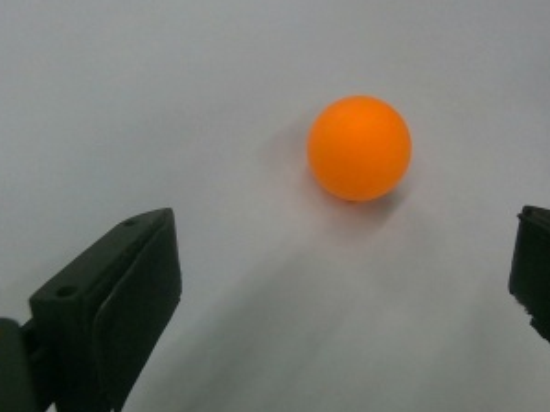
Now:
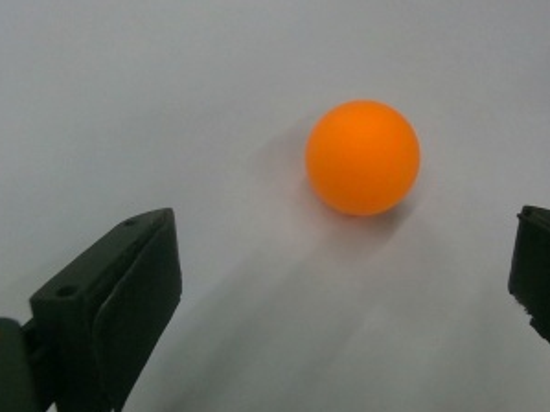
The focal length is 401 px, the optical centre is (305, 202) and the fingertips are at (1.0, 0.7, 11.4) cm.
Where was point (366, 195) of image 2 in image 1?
[363, 183]
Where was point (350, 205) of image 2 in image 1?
[348, 192]
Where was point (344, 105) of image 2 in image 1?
[343, 101]
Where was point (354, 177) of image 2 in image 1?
[351, 165]
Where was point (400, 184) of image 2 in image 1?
[393, 173]
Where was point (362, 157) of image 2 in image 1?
[358, 147]
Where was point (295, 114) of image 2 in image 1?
[297, 111]
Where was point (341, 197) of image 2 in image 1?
[340, 185]
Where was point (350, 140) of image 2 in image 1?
[348, 132]
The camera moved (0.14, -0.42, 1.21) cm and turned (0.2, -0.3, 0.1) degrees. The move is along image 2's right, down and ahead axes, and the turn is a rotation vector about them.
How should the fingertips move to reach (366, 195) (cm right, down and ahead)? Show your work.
Match in image 1: (363, 183)
Lens distortion: small
Corrected for the turn = (363, 183) rotated by (-0.2, 0.3, -0.1) degrees = (365, 184)
Disparity in y = 184 - 195 = -11 px
Pixels from centre = 184 - 202 = -18 px
Depth = (focal length * move down - pixels from centre * move ahead) / disparity = (401 * (-0.42) - (-18) * 1.21) / (-11) = (-168.42 - (-21.78)) / (-11) = -146.64 / (-11) = 13.3 cm
Right of the camera = (x - centre x) * depth / focal length = (366 - 305) * 13.3 / 401 = 2.0 cm
Down from the camera = (y - centre y) * depth / focal length = (195 - 202) * 13.3 / 401 = -0.2 cm
Offset = (right, down, depth) - fingertips = (2.0, -0.2, 13.3) - (1.0, 0.7, 11.4) = (1.0, -0.9, 1.9) cm
If I closed now, would that point be between the fingertips? no
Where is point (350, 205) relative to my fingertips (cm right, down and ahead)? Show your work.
Match in image 1: (348, 192)
Lens distortion: small
Corrected for the turn = (348, 192) rotated by (-0.2, 0.3, -0.1) degrees = (350, 193)
Disparity in y = 193 - 205 = -12 px
Pixels from centre = 193 - 202 = -9 px
Depth = (focal length * move down - pixels from centre * move ahead) / disparity = (401 * (-0.42) - (-9) * 1.21) / (-12) = (-168.42 - (-10.89)) / (-12) = -157.53 / (-12) = 13.1 cm
Right of the camera = (x - centre x) * depth / focal length = (350 - 305) * 13.1 / 401 = 1.5 cm
Down from the camera = (y - centre y) * depth / focal length = (205 - 202) * 13.1 / 401 = 0.1 cm
Offset = (right, down, depth) - fingertips = (1.5, 0.1, 13.1) - (1.0, 0.7, 11.4) = (0.5, -0.6, 1.7) cm
If I closed now, would that point be between the fingertips? no
